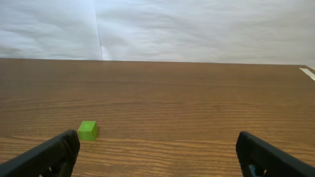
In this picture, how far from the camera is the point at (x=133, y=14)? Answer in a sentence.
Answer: The camera's distance to the point at (x=133, y=14) comes out to 55.2 cm.
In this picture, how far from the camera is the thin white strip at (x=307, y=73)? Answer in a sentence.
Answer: The camera's distance to the thin white strip at (x=307, y=73) comes out to 58.3 cm.
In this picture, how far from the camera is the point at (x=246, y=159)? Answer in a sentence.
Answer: The camera's distance to the point at (x=246, y=159) comes out to 8.8 cm.
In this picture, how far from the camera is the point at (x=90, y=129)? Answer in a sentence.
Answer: The camera's distance to the point at (x=90, y=129) comes out to 30.6 cm.
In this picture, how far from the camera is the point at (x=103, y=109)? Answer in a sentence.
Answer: The camera's distance to the point at (x=103, y=109) comes out to 39.4 cm.
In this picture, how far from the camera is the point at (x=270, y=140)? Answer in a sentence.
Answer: The camera's distance to the point at (x=270, y=140) comes out to 32.0 cm.
